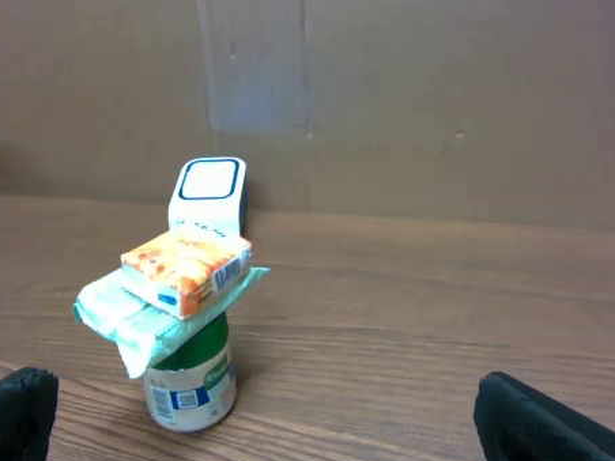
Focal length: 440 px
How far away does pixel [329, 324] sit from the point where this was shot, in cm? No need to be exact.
Its depth is about 41 cm.
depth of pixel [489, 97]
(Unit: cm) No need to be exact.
It's about 54 cm away.
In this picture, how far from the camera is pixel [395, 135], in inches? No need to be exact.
23 in, roughly.
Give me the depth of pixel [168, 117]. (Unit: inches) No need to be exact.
Depth: 26 in.
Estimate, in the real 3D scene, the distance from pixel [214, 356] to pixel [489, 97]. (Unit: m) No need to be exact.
About 0.44 m apart.
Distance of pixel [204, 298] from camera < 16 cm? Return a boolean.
false
